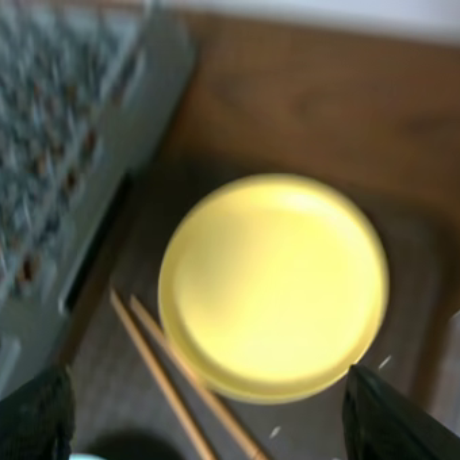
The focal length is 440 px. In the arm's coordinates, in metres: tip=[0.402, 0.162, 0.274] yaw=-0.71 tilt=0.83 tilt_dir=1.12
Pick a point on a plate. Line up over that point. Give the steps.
Plate: at (275, 272)
Spot straight below the gripper: (297, 408)
Error right in the picture ≈ -0.011 m
Error up in the picture ≈ 0.111 m
Picture right, in the arm's axes = (cos(yaw), sin(yaw)) = (cos(-0.71), sin(-0.71)) = (0.758, -0.652)
Picture up, in the arm's axes = (-sin(yaw), cos(yaw)) = (0.652, 0.758)
Move = error right * picture right + error up * picture up = -0.011 * (0.758, -0.652) + 0.111 * (0.652, 0.758) = (0.064, 0.091) m
Target = tip + move = (0.402, 0.162) + (0.064, 0.091) = (0.466, 0.253) m
Length of the move = sqrt(0.064^2 + 0.091^2) = 0.111 m
Lined up before the move (within 0.02 m)? 0.111 >= 0.02, so no
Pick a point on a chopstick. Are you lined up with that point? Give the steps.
Chopstick: at (194, 432)
Spot straight below the gripper: (297, 408)
Error right in the picture ≈ -0.083 m
Error up in the picture ≈ -0.019 m
Picture right, in the arm's axes = (cos(yaw), sin(yaw)) = (cos(-0.71), sin(-0.71)) = (0.758, -0.652)
Picture up, in the arm's axes = (-sin(yaw), cos(yaw)) = (0.652, 0.758)
Move = error right * picture right + error up * picture up = -0.083 * (0.758, -0.652) + (-0.019) * (0.652, 0.758) = (-0.075, 0.040) m
Target = tip + move = (0.402, 0.162) + (-0.075, 0.040) = (0.327, 0.202) m
Length of the move = sqrt((-0.075)^2 + 0.040^2) = 0.085 m
Lined up (within 0.02 m)? 0.085 >= 0.02, so no
